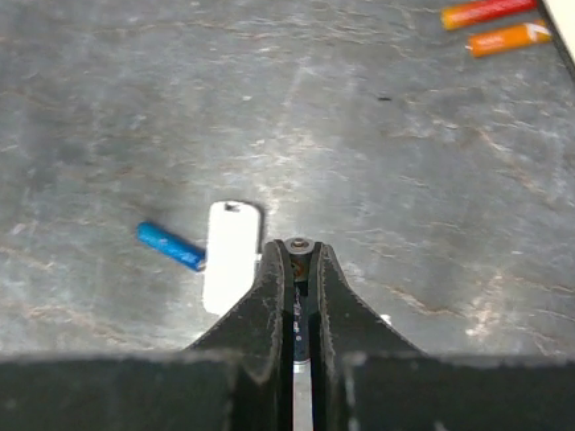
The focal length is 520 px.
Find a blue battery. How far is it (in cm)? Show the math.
Pixel: (151, 234)
Opposite edges: (137, 227), (204, 263)
Apparent size = √((204 - 137)² + (263 - 227)²) = 76 px
Physical size ≈ 4.3 cm
Distance from the camera = focal length · physical size / apparent size = 520 · 4.3 / 76 = 29.4 cm
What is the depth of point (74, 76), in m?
0.31
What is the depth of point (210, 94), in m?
0.28
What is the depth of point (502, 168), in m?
0.25
